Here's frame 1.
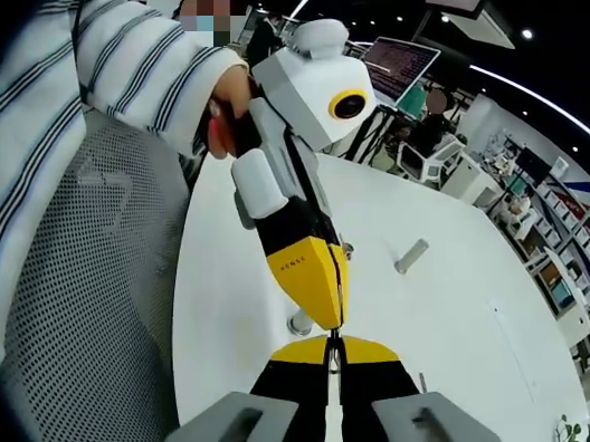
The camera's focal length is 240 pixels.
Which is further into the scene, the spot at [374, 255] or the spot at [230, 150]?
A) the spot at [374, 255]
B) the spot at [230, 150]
A
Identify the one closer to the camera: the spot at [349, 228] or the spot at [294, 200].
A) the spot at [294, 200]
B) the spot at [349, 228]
A
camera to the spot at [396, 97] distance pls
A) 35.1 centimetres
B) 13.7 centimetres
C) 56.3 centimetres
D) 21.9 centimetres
C
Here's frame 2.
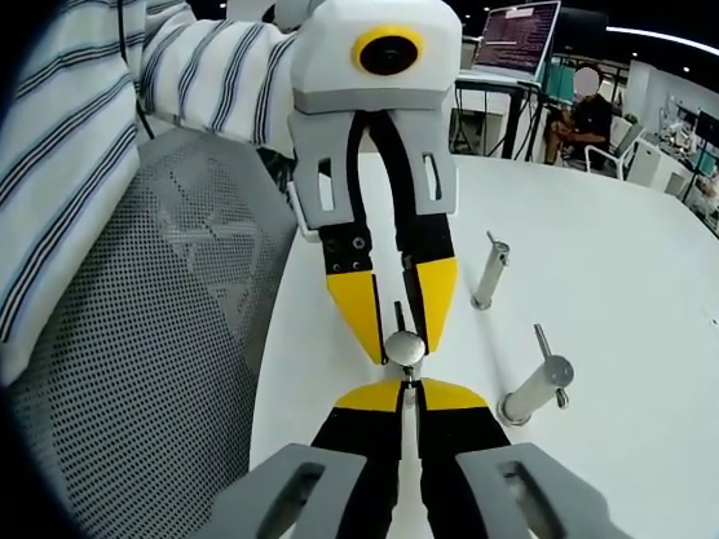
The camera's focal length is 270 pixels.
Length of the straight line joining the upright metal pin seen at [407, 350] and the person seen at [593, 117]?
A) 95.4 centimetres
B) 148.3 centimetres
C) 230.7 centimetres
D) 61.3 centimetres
C
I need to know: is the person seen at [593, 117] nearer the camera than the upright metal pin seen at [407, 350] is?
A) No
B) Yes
A
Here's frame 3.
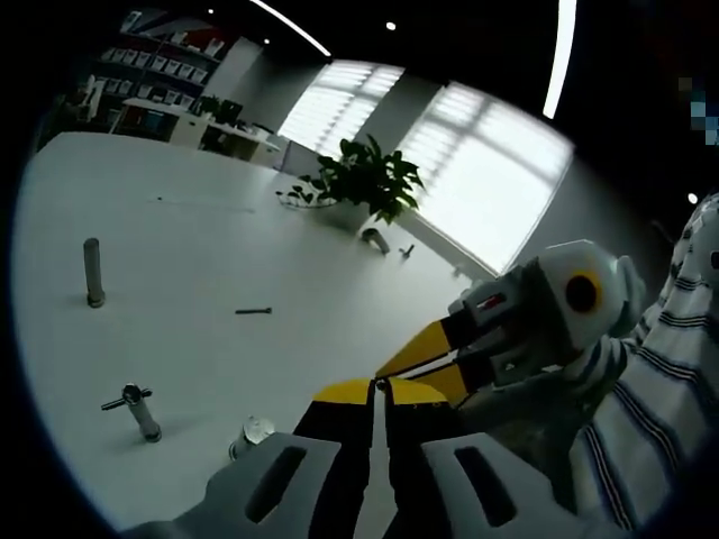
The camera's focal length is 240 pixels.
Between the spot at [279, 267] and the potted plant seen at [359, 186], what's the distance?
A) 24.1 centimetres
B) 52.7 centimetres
B
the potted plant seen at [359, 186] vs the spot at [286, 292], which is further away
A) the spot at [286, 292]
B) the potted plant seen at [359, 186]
B
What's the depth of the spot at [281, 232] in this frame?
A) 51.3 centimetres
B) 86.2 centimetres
A
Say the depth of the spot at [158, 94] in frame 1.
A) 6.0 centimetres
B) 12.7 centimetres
B
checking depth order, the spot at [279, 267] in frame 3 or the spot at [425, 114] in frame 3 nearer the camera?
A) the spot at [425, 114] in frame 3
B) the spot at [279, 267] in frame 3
B
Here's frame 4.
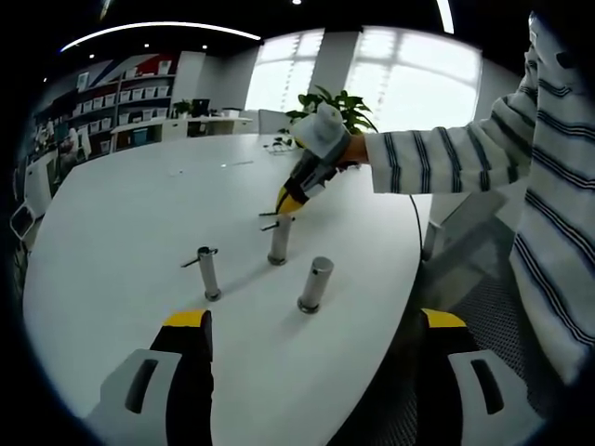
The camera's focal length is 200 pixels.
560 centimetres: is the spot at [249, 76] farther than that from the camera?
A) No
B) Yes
A
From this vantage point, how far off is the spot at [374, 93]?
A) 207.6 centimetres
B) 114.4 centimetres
A
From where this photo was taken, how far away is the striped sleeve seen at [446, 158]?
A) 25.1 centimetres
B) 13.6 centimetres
A
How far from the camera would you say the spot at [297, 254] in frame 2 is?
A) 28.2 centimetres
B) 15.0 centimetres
A
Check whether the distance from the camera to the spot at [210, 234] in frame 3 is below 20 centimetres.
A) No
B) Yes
A
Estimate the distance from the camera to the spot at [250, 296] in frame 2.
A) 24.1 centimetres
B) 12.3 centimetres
A
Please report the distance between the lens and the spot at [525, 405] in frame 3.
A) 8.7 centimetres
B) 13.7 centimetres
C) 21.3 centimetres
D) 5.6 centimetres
C
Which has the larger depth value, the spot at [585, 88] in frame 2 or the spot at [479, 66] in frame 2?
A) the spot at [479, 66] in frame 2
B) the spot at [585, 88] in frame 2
B
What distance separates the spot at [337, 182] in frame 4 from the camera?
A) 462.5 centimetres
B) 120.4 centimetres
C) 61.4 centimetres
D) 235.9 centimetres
C
